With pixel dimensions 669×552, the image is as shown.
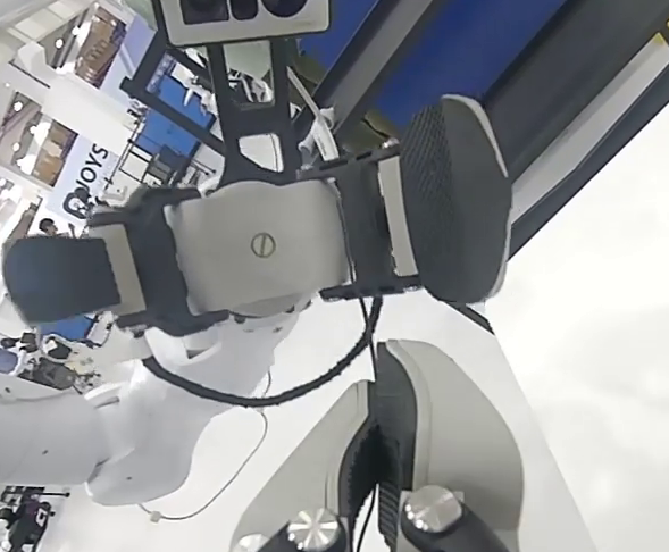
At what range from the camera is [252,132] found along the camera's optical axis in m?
0.238

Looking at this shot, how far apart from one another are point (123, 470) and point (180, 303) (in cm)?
37.8

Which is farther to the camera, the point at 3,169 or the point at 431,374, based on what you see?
the point at 3,169

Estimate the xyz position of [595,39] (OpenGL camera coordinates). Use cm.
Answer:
(51.3, 46.0, -110.0)

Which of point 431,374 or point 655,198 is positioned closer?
point 431,374

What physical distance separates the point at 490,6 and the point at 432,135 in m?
1.378

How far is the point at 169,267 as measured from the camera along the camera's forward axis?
0.190 meters

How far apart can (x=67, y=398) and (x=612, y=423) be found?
46.1 centimetres

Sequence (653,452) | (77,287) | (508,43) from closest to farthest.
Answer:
(77,287) < (653,452) < (508,43)

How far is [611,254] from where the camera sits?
1.592ft

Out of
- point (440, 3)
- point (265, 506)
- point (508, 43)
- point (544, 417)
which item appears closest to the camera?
point (265, 506)

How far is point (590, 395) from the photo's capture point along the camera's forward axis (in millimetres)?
424

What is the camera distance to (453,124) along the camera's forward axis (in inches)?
6.10

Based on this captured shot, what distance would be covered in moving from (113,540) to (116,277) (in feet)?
10.805

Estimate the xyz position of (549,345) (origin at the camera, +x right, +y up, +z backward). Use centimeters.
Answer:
(20.2, -6.1, -48.6)

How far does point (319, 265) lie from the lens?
19.8 cm

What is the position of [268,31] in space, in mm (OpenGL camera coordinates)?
(-23, 92, -220)

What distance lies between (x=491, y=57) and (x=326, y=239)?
54.08 inches

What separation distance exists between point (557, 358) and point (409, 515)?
1.415 ft

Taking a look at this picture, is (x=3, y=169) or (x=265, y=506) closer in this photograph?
(x=265, y=506)

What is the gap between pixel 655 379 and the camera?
1.269ft

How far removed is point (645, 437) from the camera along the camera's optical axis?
36.8cm

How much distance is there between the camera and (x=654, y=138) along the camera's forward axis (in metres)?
0.521
